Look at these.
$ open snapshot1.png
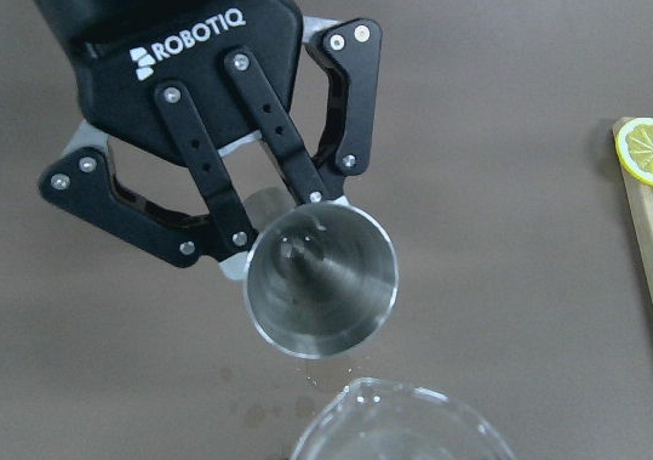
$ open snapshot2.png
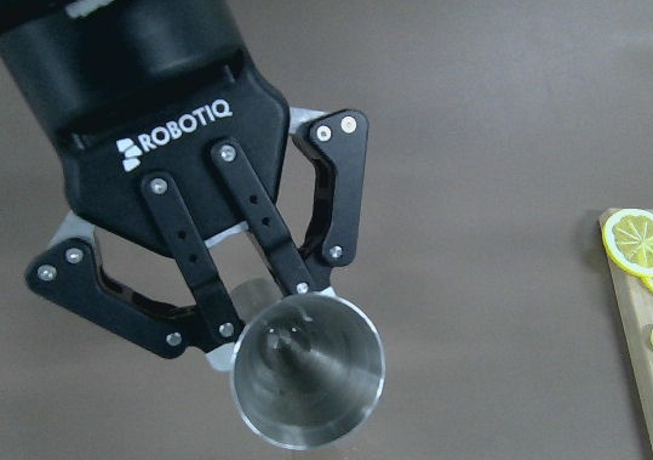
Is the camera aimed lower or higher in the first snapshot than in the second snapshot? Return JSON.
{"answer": "lower"}
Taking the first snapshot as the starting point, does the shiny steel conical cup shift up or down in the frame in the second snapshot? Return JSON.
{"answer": "down"}
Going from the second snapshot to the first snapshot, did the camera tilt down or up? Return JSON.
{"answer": "down"}
